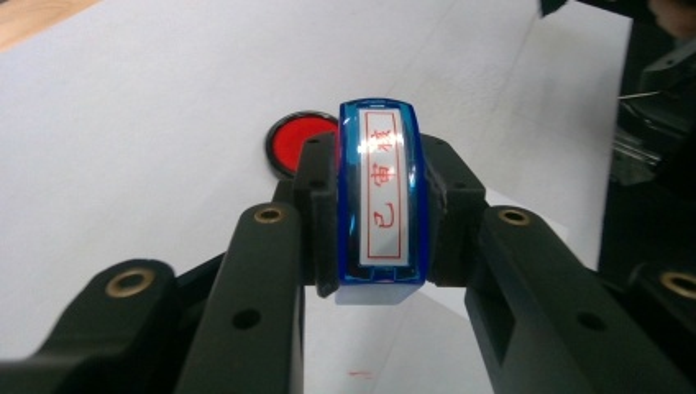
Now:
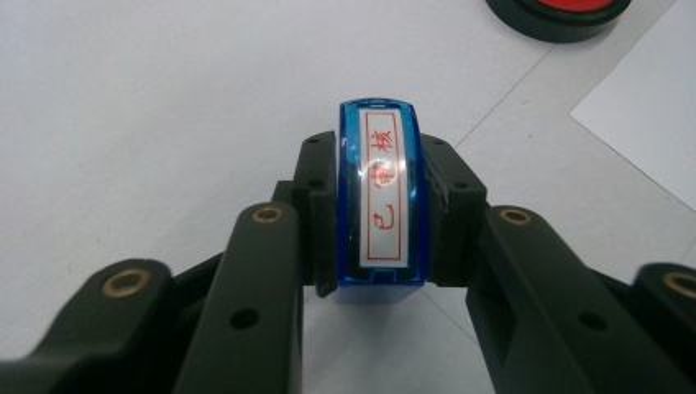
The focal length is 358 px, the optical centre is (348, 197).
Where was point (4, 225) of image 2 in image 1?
out of view
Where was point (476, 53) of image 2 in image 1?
hidden
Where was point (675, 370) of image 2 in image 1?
on the gripper
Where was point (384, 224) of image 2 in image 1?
moved
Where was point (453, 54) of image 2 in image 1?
hidden
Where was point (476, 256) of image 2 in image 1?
on the gripper
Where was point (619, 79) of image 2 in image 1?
hidden
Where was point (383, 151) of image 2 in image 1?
moved
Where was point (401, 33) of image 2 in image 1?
[212, 207]
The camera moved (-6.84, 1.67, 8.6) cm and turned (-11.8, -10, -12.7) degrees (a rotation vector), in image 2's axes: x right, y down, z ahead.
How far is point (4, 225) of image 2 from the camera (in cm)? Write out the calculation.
In image 1: out of view, so can't triangulate
Estimated depth ≈ 12.8 cm
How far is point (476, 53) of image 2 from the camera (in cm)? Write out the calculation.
In image 1: hidden, so can't triangulate
Estimated depth ≈ 16.3 cm
